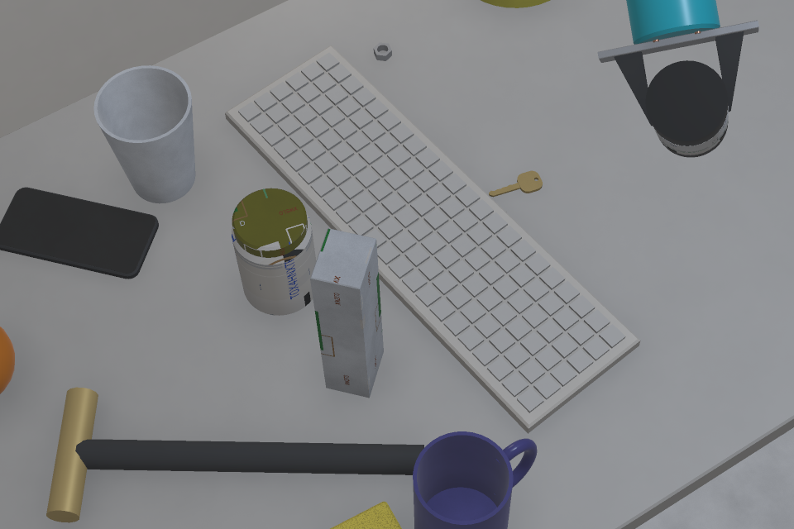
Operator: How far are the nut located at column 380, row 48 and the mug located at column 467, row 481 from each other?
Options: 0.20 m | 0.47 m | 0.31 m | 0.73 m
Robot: 0.47 m
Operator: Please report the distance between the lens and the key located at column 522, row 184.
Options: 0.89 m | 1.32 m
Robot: 1.32 m
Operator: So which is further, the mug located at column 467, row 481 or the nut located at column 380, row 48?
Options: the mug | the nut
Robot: the nut
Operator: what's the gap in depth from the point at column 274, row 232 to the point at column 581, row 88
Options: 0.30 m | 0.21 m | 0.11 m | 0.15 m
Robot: 0.21 m
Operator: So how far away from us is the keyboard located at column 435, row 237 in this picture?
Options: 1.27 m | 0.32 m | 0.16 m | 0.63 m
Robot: 1.27 m
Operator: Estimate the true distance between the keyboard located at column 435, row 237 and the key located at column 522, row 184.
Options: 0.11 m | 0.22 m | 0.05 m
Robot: 0.11 m
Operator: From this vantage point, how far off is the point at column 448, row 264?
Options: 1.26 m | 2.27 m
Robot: 1.26 m
